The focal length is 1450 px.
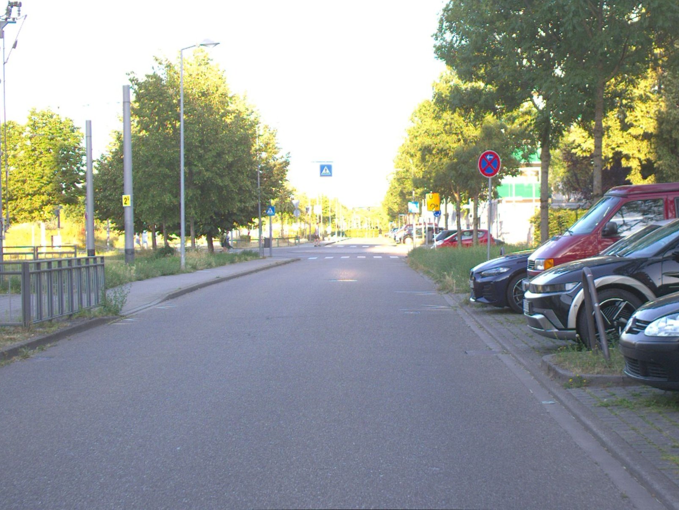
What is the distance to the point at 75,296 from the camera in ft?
72.4

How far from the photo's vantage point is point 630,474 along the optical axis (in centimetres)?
896

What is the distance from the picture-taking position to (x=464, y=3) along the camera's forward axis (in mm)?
33983

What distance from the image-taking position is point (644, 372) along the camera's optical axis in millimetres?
11701

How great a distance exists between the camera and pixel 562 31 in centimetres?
2703

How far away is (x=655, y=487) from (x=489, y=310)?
53.2ft

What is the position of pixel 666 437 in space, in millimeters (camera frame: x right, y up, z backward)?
(2288, -1264, -10142)

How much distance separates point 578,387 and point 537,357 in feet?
10.1

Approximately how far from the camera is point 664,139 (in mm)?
59498

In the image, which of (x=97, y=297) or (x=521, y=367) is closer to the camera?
(x=521, y=367)

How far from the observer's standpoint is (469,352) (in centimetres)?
1729

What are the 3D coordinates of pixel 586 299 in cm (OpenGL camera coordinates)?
(264, -47, -1552)

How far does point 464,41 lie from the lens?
34368 mm

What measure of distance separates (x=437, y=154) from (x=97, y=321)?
4987 cm

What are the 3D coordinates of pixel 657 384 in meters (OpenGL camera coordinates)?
(2.45, -0.99, -11.16)

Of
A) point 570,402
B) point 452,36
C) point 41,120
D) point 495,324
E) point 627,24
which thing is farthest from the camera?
point 41,120

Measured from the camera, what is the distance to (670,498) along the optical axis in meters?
8.04

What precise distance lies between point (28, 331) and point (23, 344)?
149 centimetres

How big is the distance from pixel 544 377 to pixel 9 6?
68.0 feet

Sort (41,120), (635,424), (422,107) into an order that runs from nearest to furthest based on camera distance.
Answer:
(635,424) → (422,107) → (41,120)

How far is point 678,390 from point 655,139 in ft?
173

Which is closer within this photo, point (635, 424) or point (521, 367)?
point (635, 424)

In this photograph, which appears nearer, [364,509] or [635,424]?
[364,509]
